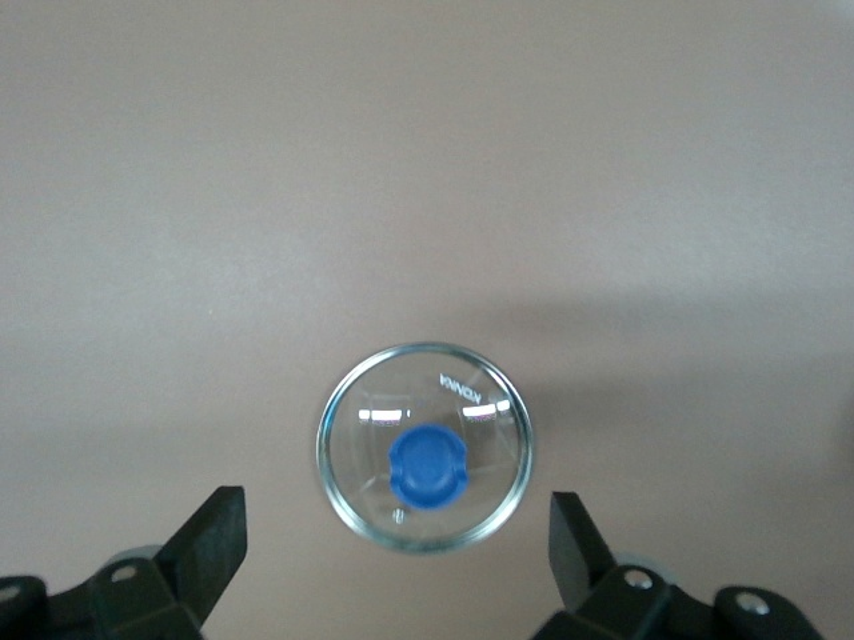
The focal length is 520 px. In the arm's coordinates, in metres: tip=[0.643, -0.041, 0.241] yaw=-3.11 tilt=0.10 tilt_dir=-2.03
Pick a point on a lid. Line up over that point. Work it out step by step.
Lid: at (424, 447)
Where the gripper would land: (405, 402)
Error right in the image ≈ 0.013 m
Error up in the image ≈ -0.024 m
Image right, in the arm's axes = (cos(yaw), sin(yaw)) = (cos(-3.11), sin(-3.11)) = (-1.000, -0.032)
Image up, in the arm's axes = (-sin(yaw), cos(yaw)) = (0.032, -1.000)
Move = error right × image right + error up × image up = 0.013 × (-1.000, -0.032) + (-0.024) × (0.032, -1.000) = (-0.014, 0.024) m
New position = tip + move = (0.643, -0.041) + (-0.014, 0.024) = (0.629, -0.017) m
Distance to move = √((-0.014)² + 0.024²) = 0.028 m
Lined up to begin with (within 0.02 m)? 0.028 ≥ 0.02, so no
